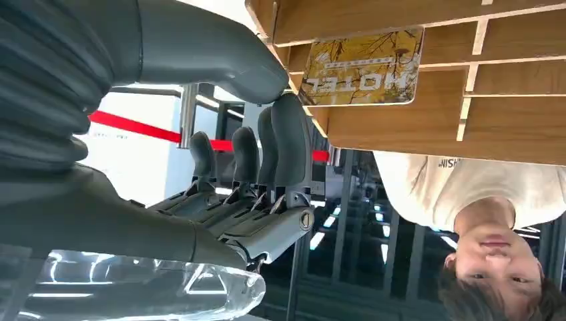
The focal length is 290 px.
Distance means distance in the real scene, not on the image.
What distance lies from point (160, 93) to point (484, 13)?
3.506m

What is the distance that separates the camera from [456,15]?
4.52 inches

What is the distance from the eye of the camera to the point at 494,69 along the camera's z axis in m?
0.148

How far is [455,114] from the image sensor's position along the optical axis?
19.8 centimetres

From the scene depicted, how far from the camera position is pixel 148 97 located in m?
3.208

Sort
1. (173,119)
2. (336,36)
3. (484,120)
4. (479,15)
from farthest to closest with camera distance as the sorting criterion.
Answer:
(173,119) > (484,120) > (336,36) > (479,15)

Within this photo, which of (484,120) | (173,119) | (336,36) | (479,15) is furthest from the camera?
(173,119)

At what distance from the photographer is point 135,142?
3202mm

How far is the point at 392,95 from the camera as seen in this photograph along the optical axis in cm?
12.0

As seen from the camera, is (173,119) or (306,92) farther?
(173,119)

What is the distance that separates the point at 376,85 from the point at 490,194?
0.721m

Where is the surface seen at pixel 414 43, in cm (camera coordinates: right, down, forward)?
(5.7, -5.2, 12.5)

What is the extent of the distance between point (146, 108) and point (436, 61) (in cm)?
348.7

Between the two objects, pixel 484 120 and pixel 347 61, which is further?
pixel 484 120

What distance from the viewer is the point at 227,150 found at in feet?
4.788

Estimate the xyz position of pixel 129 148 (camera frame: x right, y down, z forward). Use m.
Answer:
(-1.708, -0.157, 3.192)

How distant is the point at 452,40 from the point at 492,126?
83 mm

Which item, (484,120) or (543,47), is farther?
(484,120)

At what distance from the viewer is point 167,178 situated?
10.357 feet

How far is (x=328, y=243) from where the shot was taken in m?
3.535

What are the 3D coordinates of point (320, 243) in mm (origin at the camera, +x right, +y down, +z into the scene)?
(451, 988, 3562)

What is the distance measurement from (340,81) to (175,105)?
3.381 meters

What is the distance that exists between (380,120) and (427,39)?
0.278 ft
